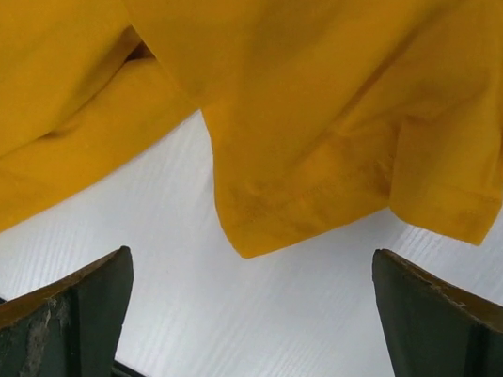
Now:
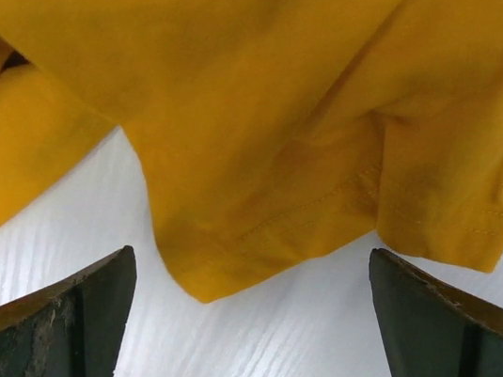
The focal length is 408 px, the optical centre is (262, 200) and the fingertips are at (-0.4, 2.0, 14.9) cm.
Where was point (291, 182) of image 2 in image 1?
[324, 162]
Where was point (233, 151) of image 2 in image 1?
[282, 133]
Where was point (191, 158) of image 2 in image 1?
[250, 136]
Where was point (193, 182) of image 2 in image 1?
[249, 155]
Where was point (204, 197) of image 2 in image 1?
[256, 169]
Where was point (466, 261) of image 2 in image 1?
[460, 235]
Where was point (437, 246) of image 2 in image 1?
[438, 221]
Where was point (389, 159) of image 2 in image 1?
[401, 149]
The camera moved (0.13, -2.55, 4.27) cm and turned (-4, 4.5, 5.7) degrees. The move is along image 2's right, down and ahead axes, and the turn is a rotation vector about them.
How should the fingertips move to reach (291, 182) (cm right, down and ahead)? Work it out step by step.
Same point in image 1: (324, 162)
Lens distortion: small
With the camera's turn undone = (324, 162) rotated by (4, -4.5, -5.7) degrees = (287, 129)
Disparity in y = 129 - 182 = -53 px
Pixels from centre = 129 - 200 = -71 px
Depth = (focal length * move down - pixels from centre * move ahead) / disparity = (408 * (-2.55) - (-71) * 4.27) / (-53) = (-1040.4 - (-303.17)) / (-53) = -737.23 / (-53) = 13.9 cm
Right of the camera = (x - centre x) * depth / focal length = (291 - 262) * 13.9 / 408 = 1.0 cm
Down from the camera = (y - centre y) * depth / focal length = (182 - 200) * 13.9 / 408 = -0.6 cm
From the fingertips = (right, down, depth) - fingertips = (1.0, -0.6, 13.9) - (-0.4, 2.0, 14.9) = (1.4, -2.6, -1.0) cm
Between the fingers? no
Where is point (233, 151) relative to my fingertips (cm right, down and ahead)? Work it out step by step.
Same point in image 1: (282, 133)
Lens distortion: small
With the camera's turn undone = (282, 133) rotated by (4, -4.5, -5.7) degrees = (242, 103)
Disparity in y = 103 - 151 = -48 px
Pixels from centre = 103 - 200 = -97 px
Depth = (focal length * move down - pixels from centre * move ahead) / disparity = (408 * (-2.55) - (-97) * 4.27) / (-48) = (-1040.4 - (-414.19)) / (-48) = -626.21 / (-48) = 13.0 cm
Right of the camera = (x - centre x) * depth / focal length = (233 - 262) * 13.0 / 408 = -0.9 cm
Down from the camera = (y - centre y) * depth / focal length = (151 - 200) * 13.0 / 408 = -1.6 cm
From the fingertips = (right, down, depth) - fingertips = (-0.9, -1.6, 13.0) - (-0.4, 2.0, 14.9) = (-0.5, -3.6, -1.9) cm
Between the fingers? no
